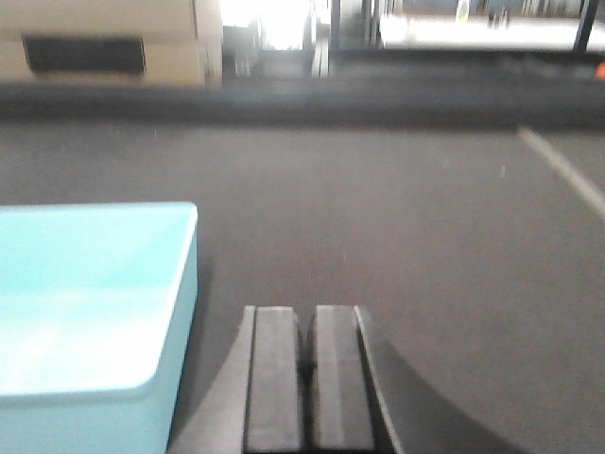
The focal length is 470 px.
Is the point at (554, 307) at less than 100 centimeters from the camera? yes
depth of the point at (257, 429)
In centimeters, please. 7.4 centimeters
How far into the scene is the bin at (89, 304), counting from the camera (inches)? 19.5 inches
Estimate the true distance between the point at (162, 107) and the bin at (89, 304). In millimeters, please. 565 millimeters
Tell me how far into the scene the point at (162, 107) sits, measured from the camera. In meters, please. 0.963 meters
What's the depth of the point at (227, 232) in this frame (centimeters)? 62.3 centimeters
